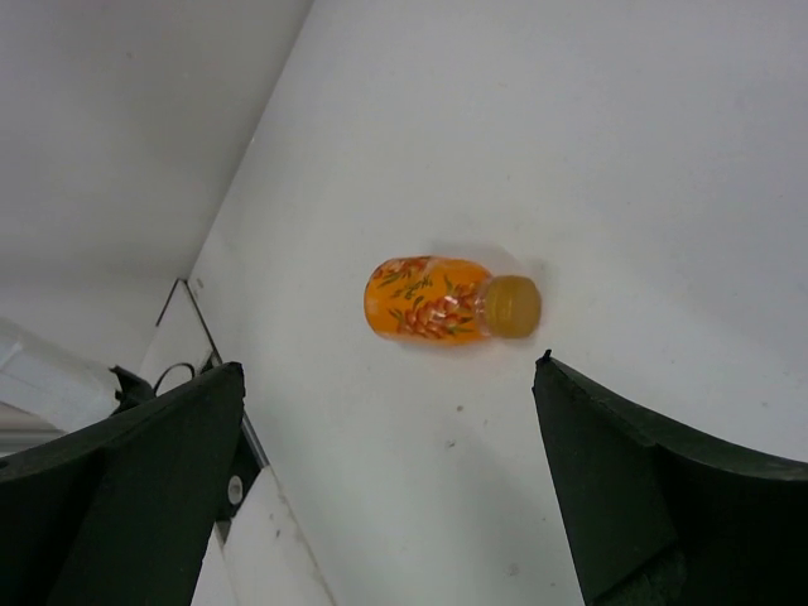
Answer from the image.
<question>In this wrist-cam shot, is the bottle at (x=422, y=299) on the left or the right side of the fingers? Tell me briefly.</question>
<answer>Pretty sure it's right.</answer>
<question>The bottle at (x=422, y=299) — how far ahead of the fingertips along the approach axis? Tell me briefly.</question>
<answer>Estimated 13.2 centimetres.</answer>
